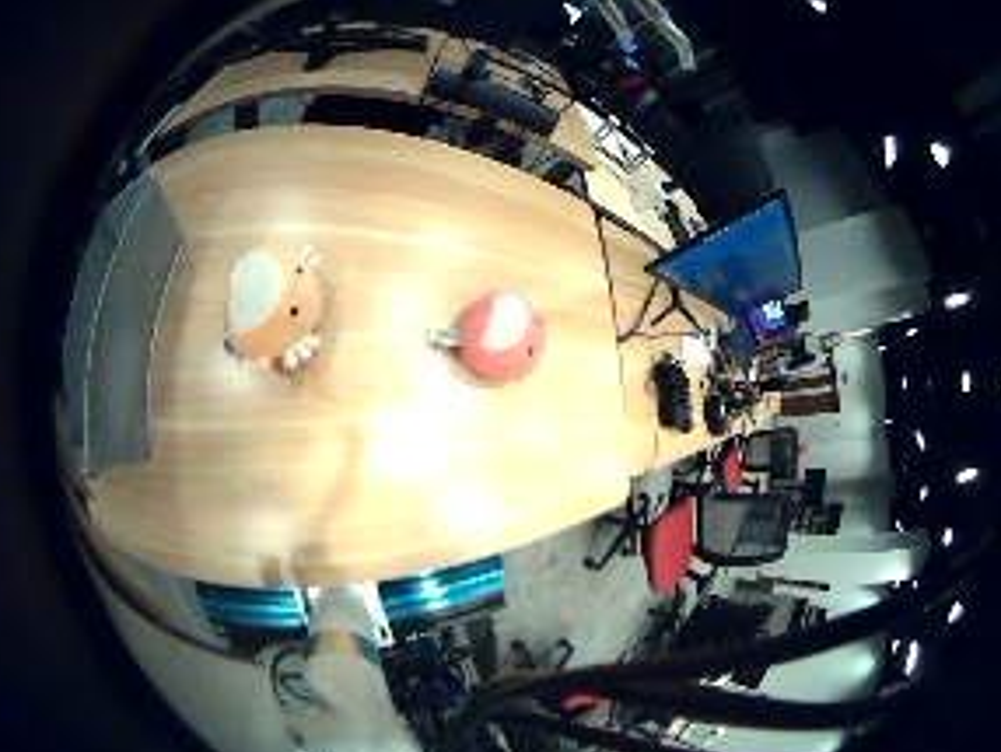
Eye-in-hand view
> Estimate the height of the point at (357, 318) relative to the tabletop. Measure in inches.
0.0
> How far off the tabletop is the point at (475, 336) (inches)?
2.8
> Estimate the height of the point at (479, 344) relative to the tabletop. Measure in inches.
2.8
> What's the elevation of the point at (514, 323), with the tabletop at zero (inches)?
3.6
